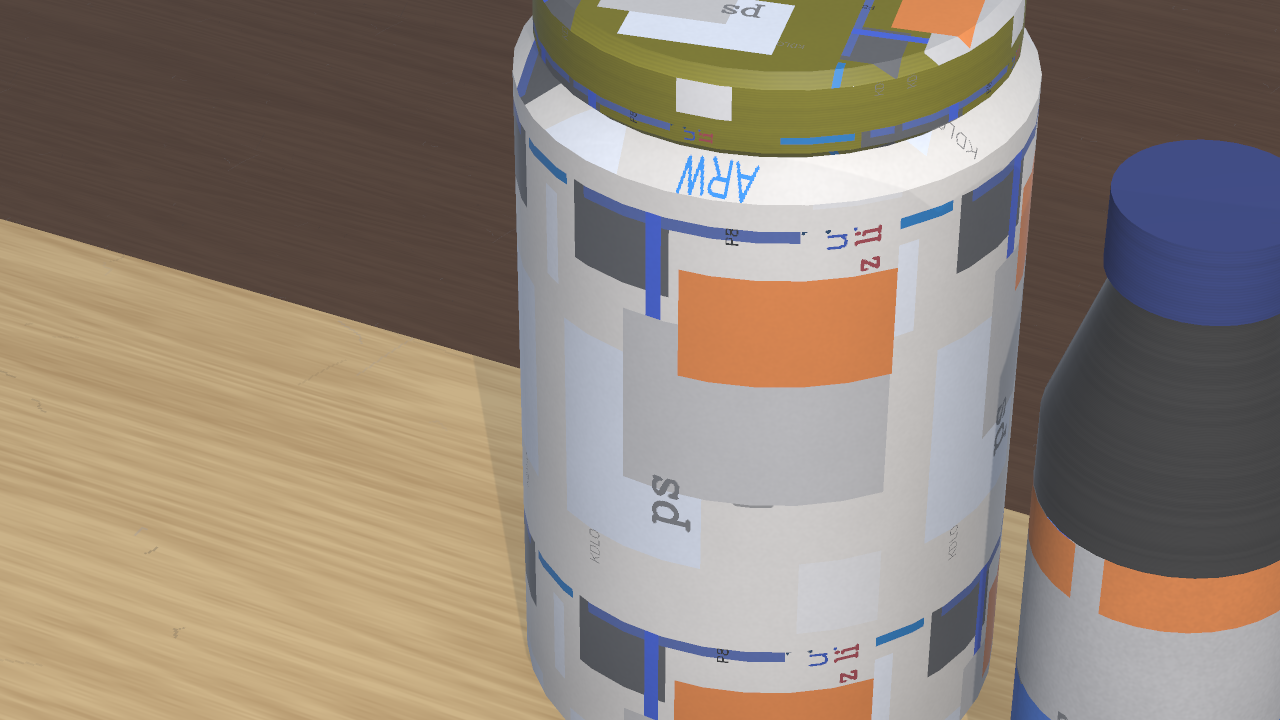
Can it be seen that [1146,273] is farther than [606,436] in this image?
No

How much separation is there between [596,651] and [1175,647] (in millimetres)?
106

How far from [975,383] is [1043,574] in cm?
3.6

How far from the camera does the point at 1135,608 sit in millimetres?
485

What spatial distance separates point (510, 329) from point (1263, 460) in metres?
1.664

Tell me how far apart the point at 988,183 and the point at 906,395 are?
0.037 meters

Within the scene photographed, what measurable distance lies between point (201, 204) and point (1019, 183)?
1.785 meters

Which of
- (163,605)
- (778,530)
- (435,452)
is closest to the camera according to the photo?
(778,530)

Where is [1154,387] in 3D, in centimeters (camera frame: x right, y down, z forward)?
(7.5, 0.4, 46.8)

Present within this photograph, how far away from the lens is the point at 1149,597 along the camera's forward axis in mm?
482

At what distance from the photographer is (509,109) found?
235.2 cm

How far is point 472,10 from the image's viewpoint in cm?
247.1

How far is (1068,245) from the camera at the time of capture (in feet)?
7.240

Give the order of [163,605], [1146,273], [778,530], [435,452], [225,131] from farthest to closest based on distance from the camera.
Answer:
1. [225,131]
2. [435,452]
3. [163,605]
4. [778,530]
5. [1146,273]

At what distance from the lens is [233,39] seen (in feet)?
7.986

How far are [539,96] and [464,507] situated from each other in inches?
5.58

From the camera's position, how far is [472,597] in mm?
599

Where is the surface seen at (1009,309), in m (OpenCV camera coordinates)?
(0.060, -0.008, 0.518)

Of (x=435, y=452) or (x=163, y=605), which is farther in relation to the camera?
(x=435, y=452)

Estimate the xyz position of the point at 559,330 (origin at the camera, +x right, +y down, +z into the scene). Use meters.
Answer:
(-0.013, -0.005, 0.513)

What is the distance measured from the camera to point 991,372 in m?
0.520

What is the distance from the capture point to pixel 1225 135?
7.624 ft

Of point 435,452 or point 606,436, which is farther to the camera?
point 435,452
